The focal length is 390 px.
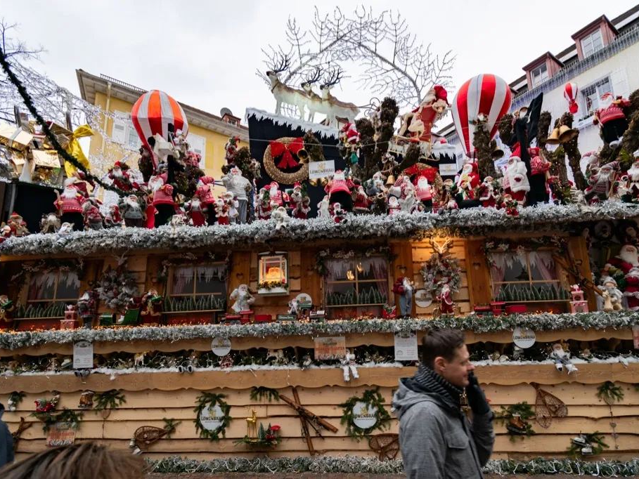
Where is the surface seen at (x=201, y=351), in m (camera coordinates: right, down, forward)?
(-2.29, 2.17, 7.61)

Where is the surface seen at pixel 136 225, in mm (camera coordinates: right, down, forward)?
(-4316, -326, 9273)

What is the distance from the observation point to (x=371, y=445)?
6644 millimetres

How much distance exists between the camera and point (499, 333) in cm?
685

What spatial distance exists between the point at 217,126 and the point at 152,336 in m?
15.8

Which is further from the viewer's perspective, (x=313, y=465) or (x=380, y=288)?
(x=380, y=288)

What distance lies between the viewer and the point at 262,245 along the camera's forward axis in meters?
8.37

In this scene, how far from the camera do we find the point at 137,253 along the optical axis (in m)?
8.73

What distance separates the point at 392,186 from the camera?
29.2 ft

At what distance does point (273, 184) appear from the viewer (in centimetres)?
999

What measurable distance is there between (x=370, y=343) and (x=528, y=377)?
8.88ft

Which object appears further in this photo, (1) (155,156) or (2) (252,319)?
(1) (155,156)

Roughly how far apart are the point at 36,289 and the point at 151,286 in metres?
2.83

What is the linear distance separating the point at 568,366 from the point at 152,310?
7833 millimetres

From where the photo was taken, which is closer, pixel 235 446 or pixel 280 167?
pixel 235 446

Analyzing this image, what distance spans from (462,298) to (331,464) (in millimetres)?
3942

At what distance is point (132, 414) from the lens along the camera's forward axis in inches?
289

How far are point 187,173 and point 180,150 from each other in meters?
0.62

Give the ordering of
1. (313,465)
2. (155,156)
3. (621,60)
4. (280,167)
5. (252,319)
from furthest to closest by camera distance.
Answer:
(621,60) → (280,167) → (155,156) → (252,319) → (313,465)

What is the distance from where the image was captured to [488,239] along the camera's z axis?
7951 mm

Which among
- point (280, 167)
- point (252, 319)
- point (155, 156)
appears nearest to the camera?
point (252, 319)

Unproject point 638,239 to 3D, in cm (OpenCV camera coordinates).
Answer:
(638, 0, 766)

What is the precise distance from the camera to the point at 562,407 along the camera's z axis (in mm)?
6385
